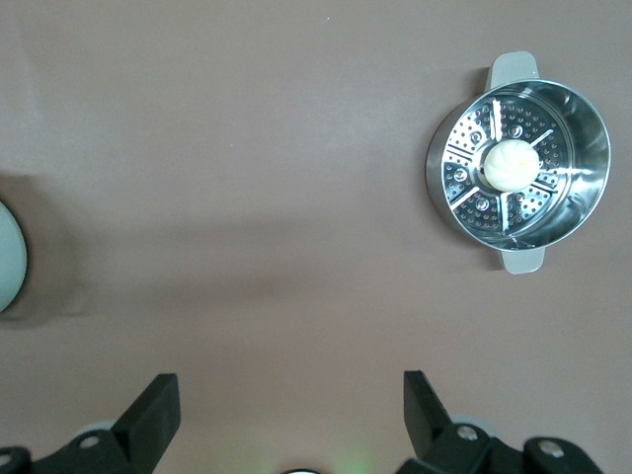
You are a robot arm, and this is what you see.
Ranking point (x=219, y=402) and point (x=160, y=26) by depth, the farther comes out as point (x=219, y=402).
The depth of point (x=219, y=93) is fifty-eight centimetres.
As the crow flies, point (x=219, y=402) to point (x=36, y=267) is thirty-eight centimetres.
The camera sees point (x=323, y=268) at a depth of sixty-three centimetres.
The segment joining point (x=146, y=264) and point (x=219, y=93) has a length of thirty centimetres.
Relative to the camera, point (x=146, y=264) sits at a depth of sixty-three centimetres.
